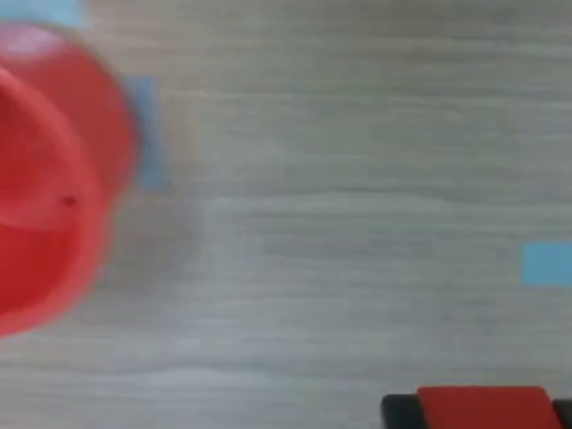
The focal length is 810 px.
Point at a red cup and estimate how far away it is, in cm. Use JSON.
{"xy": [17, 136], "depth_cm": 30.7}
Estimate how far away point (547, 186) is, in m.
0.31
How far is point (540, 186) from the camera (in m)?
0.31
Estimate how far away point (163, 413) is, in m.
0.35
